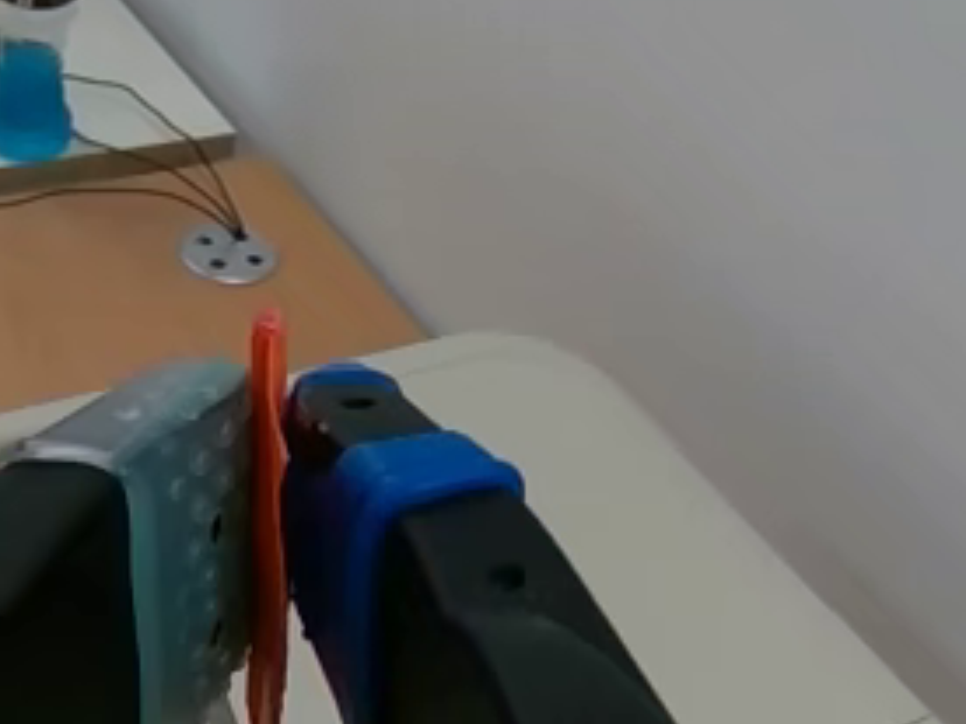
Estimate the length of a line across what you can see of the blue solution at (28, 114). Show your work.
Physical span ~ 8.9 cm
Opposite edges: (28, 43), (28, 159)
Span in the image = 159 - 43 = 116 px
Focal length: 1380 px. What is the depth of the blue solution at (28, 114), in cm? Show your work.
Depth = focal length * physical span / span in the image = 1380 * 8.9 / 116 = 105.9 cm
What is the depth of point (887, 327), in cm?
70.1
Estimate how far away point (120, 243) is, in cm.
103.5
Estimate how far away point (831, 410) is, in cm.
74.4
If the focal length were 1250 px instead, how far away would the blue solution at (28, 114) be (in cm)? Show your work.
Depth = focal length * physical span / span in the image = 1250 * 8.9 / 116 = 95.9 cm
